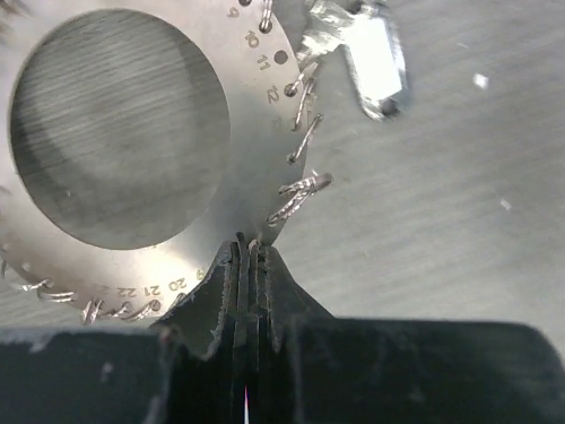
Give the depth of the spot at pixel [303, 67] relative to the camera. In millimetres, please. Roughly is fine. Answer in a sentence. -> The spot at pixel [303, 67] sits about 179mm away.
Given the spot at pixel [45, 167] and the spot at pixel [205, 318], return the one farther from the camera. Answer in a sentence. -> The spot at pixel [45, 167] is deeper.
Am I right that the spot at pixel [322, 270] is closer to the camera than the spot at pixel [229, 71], or not? True or false? -> false
Is distance camera to the spot at pixel [254, 218] smaller than 110mm? True or false? -> false
